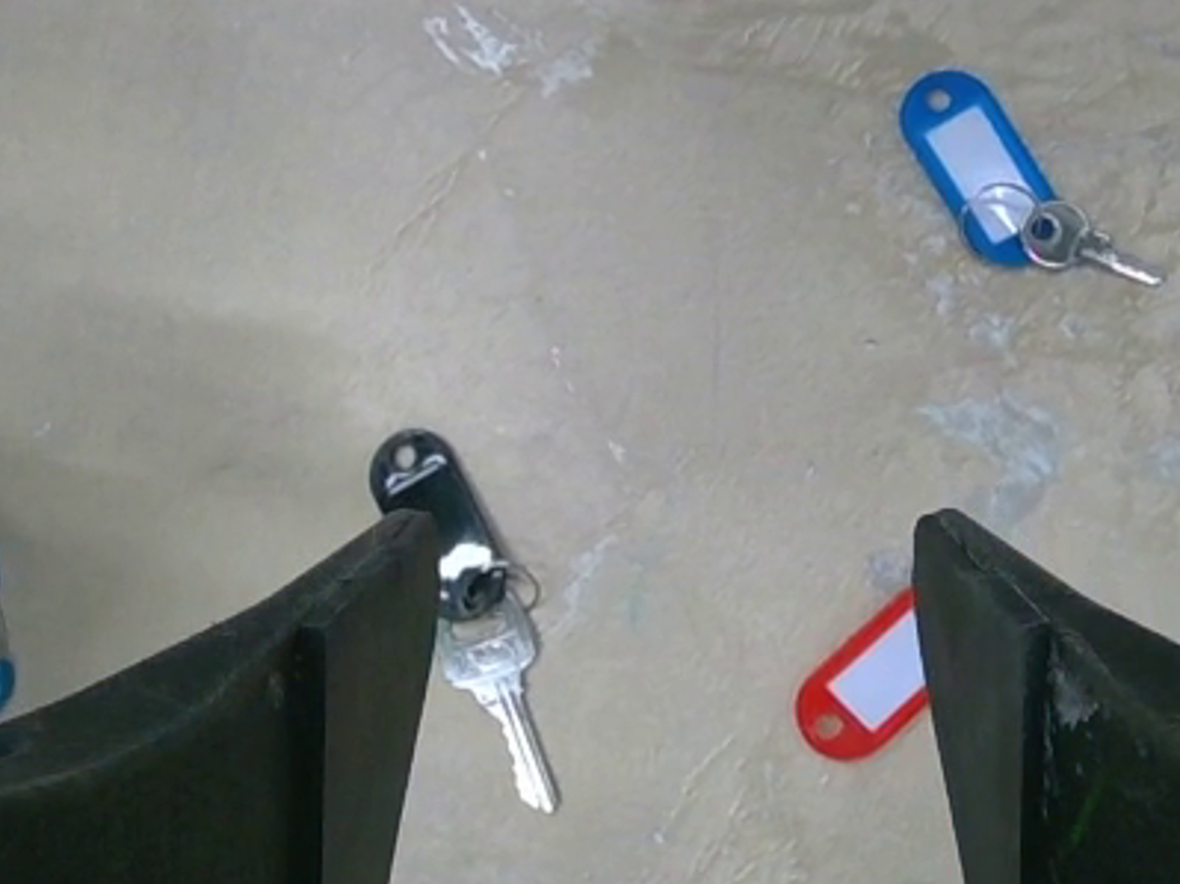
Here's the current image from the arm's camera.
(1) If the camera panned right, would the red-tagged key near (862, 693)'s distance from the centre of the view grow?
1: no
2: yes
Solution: 1: no
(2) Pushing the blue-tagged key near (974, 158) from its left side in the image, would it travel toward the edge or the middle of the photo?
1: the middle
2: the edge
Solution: 2: the edge
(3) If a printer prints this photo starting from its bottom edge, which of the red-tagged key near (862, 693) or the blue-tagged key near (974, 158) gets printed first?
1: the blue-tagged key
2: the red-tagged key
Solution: 2: the red-tagged key
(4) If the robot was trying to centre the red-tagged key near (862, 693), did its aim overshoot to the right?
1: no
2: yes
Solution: 1: no
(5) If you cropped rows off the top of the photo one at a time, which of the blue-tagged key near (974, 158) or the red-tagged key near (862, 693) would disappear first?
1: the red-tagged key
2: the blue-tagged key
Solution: 2: the blue-tagged key
